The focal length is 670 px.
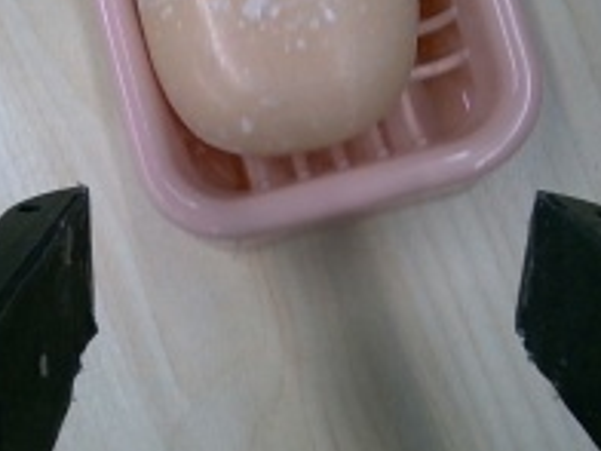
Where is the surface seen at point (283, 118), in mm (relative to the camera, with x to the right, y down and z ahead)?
(-4, -21, 129)

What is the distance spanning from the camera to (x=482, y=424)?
0.165m

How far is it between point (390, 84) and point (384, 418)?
0.080m

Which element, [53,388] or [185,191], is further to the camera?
[185,191]

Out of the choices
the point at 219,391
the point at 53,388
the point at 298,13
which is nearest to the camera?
the point at 53,388

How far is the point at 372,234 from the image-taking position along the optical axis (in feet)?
0.548

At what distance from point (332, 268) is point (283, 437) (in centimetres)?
4.2

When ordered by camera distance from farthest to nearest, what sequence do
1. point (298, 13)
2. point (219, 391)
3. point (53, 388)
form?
point (219, 391) → point (298, 13) → point (53, 388)

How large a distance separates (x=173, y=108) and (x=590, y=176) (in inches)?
4.03

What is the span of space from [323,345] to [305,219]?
0.043 m

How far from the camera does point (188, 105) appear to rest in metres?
0.133

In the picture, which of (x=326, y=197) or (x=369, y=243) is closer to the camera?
(x=326, y=197)

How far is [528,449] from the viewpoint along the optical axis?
165 mm

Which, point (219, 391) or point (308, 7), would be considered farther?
point (219, 391)

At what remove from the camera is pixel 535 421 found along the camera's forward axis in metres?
0.165

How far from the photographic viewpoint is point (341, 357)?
0.165m

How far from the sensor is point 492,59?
0.140 meters

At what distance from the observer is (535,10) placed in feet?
0.560

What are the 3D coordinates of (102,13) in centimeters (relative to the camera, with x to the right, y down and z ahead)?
(-4.3, -4.6, 13.8)

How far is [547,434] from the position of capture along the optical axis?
165 mm

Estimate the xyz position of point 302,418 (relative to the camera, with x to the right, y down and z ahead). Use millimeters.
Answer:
(0, 46, 164)

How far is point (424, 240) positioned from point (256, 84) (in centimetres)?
6.4

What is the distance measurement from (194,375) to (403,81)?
0.282ft
